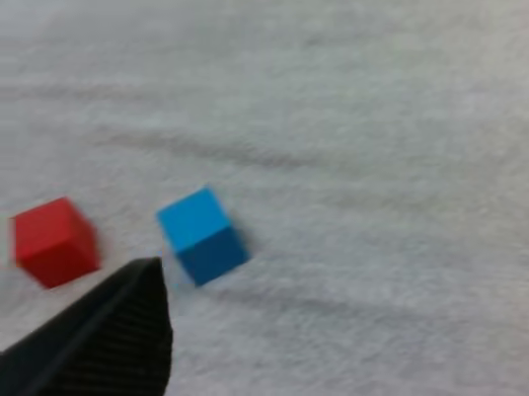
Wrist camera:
### If x runs from the photo's left edge rightward, is the red cube at (55,247)'s x minus the blue cube at (208,247)'s x negative?
[a] no
[b] yes
[b]

### To put a marker next to the blue cube at (208,247) on the side farthest from the red cube at (55,247), should it go on the right or left of the blue cube at (208,247) in the photo?
[a] left
[b] right
[b]

